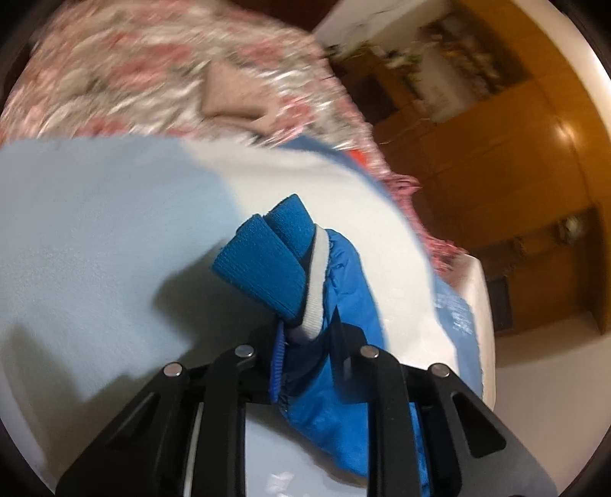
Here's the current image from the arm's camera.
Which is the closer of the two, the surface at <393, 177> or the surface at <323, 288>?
The surface at <323, 288>.
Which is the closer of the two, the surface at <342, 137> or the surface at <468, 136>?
The surface at <342, 137>.
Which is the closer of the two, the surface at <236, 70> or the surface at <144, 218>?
The surface at <144, 218>.
